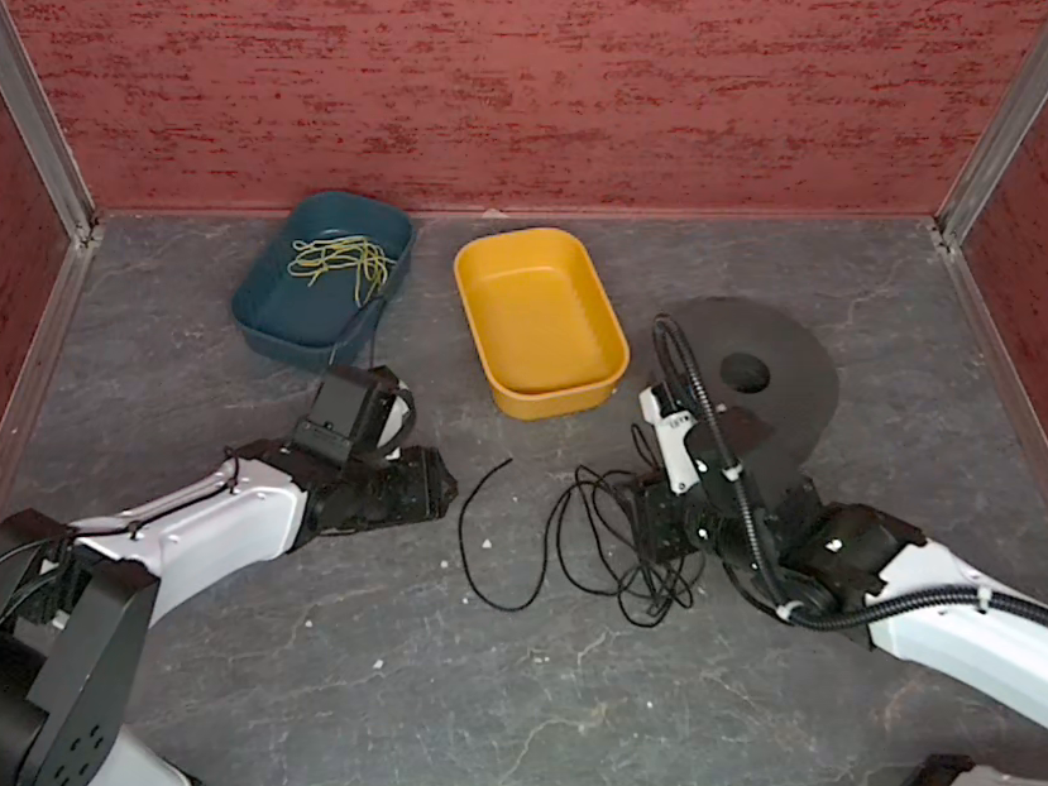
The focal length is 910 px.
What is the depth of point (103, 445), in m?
1.033
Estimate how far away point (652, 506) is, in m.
0.743
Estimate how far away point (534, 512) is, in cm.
96.9
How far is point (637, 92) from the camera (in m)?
1.104
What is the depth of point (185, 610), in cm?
90.5
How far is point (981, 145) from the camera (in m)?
1.163
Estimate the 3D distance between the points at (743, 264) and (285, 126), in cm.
61.6
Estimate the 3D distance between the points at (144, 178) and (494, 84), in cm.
49.9
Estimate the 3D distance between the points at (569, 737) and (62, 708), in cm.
51.6
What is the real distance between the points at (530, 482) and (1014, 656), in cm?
53.9
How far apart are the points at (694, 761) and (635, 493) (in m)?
0.271
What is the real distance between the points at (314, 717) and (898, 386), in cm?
74.5
